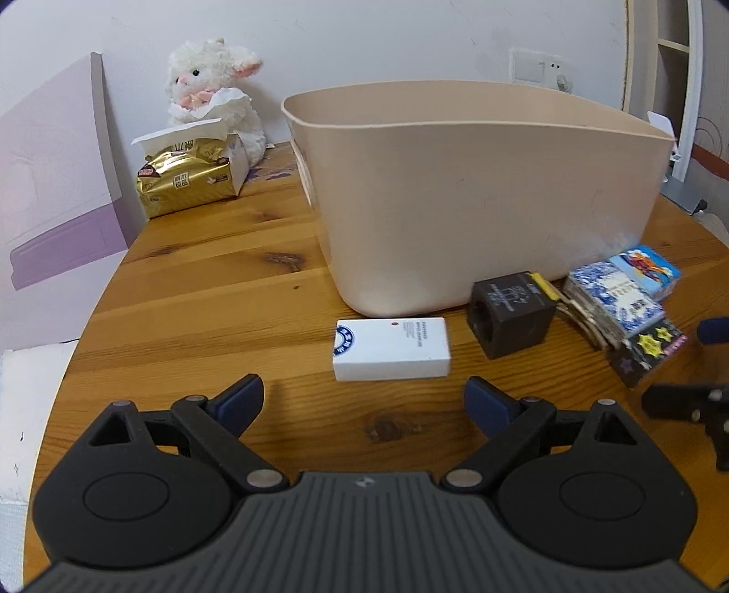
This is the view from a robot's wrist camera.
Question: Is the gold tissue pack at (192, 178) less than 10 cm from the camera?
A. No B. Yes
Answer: A

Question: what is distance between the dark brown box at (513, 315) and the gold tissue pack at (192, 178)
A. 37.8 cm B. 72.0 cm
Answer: A

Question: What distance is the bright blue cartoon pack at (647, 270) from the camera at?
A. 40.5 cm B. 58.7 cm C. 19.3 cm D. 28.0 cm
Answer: C

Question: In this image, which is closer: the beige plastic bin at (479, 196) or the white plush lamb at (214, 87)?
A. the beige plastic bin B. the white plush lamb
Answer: A

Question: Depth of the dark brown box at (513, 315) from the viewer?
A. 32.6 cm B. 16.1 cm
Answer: B

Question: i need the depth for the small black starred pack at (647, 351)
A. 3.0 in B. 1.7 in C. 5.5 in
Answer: C

